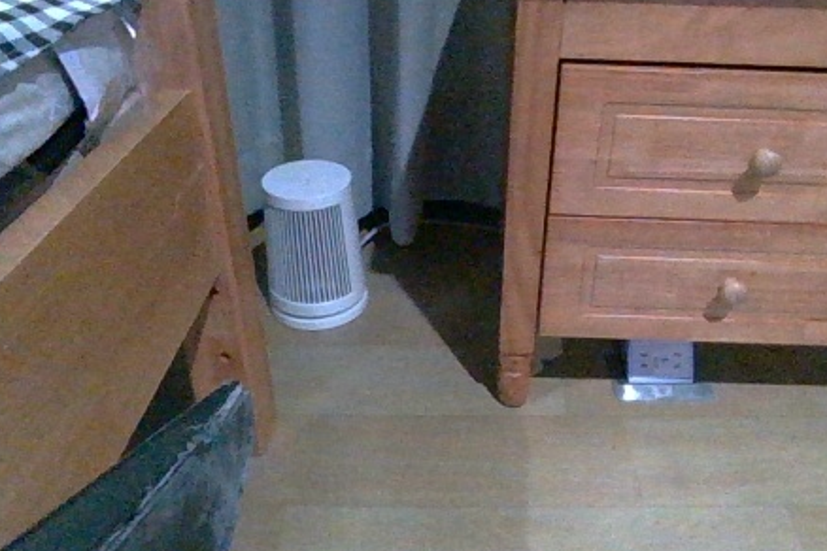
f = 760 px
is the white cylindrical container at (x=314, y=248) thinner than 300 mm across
Yes

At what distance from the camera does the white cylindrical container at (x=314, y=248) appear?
Around 939 mm

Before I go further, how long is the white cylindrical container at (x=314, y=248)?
Around 218 mm

